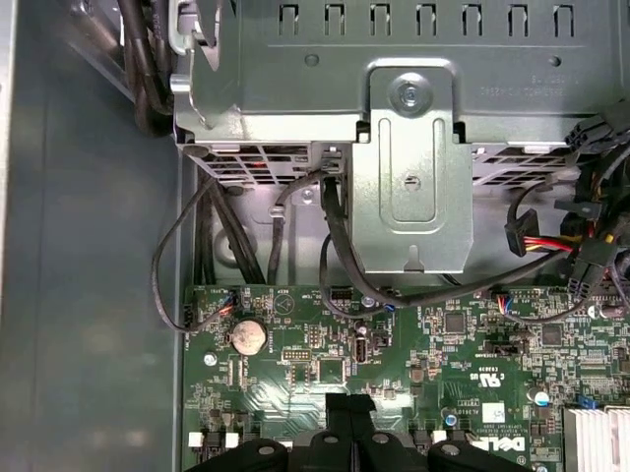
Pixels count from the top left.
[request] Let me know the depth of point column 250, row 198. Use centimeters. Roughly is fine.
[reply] 26 cm
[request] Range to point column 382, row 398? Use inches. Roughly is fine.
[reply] 9 in
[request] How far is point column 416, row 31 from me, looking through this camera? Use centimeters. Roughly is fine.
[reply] 16 cm
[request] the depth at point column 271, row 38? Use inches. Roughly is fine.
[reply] 6 in
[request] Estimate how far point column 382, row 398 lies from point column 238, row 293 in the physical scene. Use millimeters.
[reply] 106 mm
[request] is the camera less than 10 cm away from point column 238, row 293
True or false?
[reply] false
